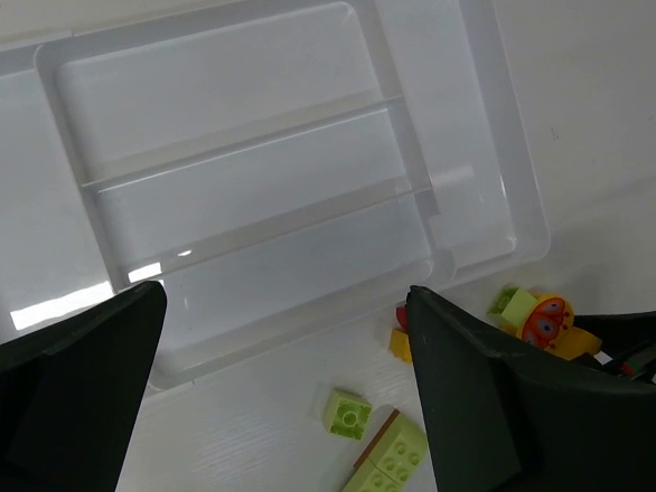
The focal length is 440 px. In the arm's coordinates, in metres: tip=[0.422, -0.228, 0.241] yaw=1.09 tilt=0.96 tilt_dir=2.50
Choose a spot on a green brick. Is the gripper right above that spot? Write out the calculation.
Green brick: at (399, 453)
Spot straight below the gripper: (232, 278)
Offset right in the picture ≈ 0.139 m
Offset up in the picture ≈ -0.144 m
Picture right, in the arm's axes = (cos(yaw), sin(yaw)) = (cos(1.09), sin(1.09)) = (0.462, 0.887)
Picture up, in the arm's axes = (-sin(yaw), cos(yaw)) = (-0.887, 0.462)
Move = offset right × picture right + offset up × picture up = 0.139 × (0.462, 0.887) + (-0.144) × (-0.887, 0.462) = (0.192, 0.057) m
New position = tip + move = (0.422, -0.228) + (0.192, 0.057) = (0.614, -0.171) m
Length of the move = √(0.192² + 0.057²) = 0.200 m
Lined up (within 0.02 m)? 0.200 ≥ 0.02, so no
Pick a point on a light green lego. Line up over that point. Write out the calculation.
Light green lego: at (346, 416)
Spot straight below the gripper: (232, 278)
Offset right in the picture ≈ 0.096 m
Offset up in the picture ≈ -0.115 m
Picture right, in the arm's axes = (cos(yaw), sin(yaw)) = (cos(1.09), sin(1.09)) = (0.462, 0.887)
Picture up, in the arm's axes = (-sin(yaw), cos(yaw)) = (-0.887, 0.462)
Move = offset right × picture right + offset up × picture up = 0.096 × (0.462, 0.887) + (-0.115) × (-0.887, 0.462) = (0.146, 0.032) m
New position = tip + move = (0.422, -0.228) + (0.146, 0.032) = (0.568, -0.196) m
Length of the move = √(0.146² + 0.032²) = 0.149 m
Lined up before the move (within 0.02 m)? 0.149 ≥ 0.02, so no
